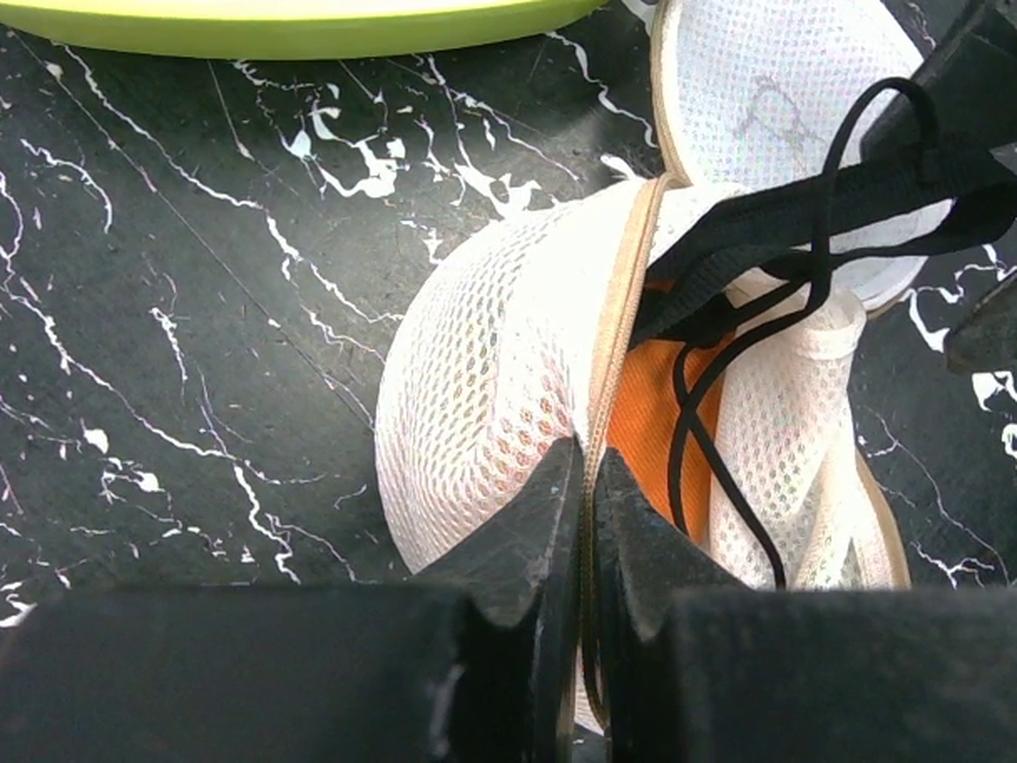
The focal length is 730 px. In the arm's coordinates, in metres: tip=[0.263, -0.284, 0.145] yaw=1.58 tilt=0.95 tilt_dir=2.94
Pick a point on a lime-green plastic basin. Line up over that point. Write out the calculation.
Lime-green plastic basin: at (273, 10)
Where the gripper would land: (502, 433)
Error right in the picture ≈ -0.071 m
Error up in the picture ≈ 0.114 m
Picture right, in the arm's axes = (cos(yaw), sin(yaw)) = (cos(1.58), sin(1.58)) = (-0.009, 1.000)
Picture up, in the arm's axes = (-sin(yaw), cos(yaw)) = (-1.000, -0.009)
Move = error right × picture right + error up × picture up = -0.071 × (-0.009, 1.000) + 0.114 × (-1.000, -0.009) = (-0.113, -0.072) m
Goal = tip + move = (0.263, -0.284) + (-0.113, -0.072) = (0.150, -0.356) m
Length of the move = √((-0.113)² + (-0.072)²) = 0.134 m
Lined up to begin with (within 0.02 m)? 0.134 ≥ 0.02, so no
